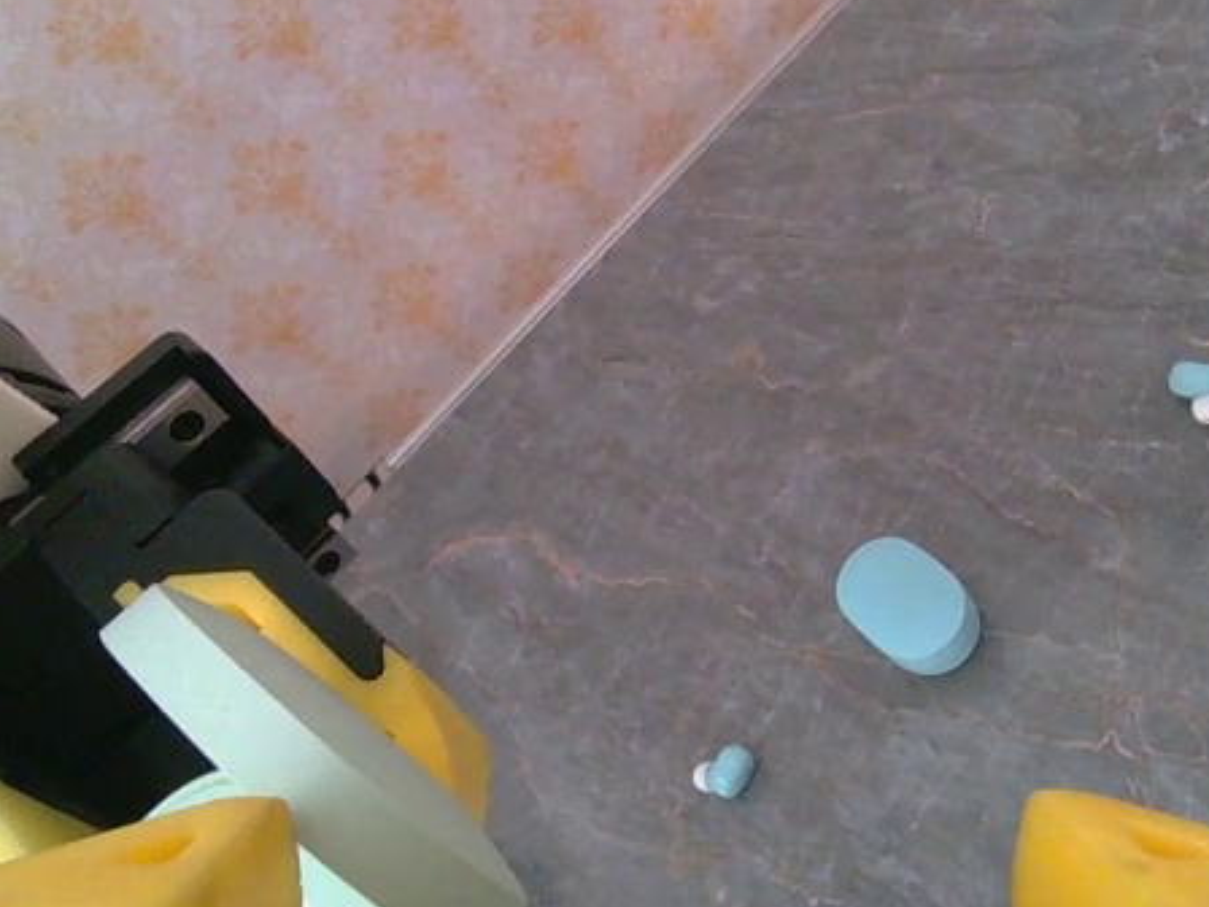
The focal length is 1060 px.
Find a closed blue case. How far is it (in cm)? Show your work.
Position in the image: (908, 606)
Opposite edges: (854, 551), (965, 662)
Size in pixels = sqrt((965 - 854)^2 + (662 - 551)^2) = 157 px
True size ≈ 6.1 cm
Distance = focal length * true size / size in pixels = 1060 * 6.1 / 157 = 41.2 cm
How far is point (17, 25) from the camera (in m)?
0.560
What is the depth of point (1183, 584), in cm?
37.5
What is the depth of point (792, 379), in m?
0.536
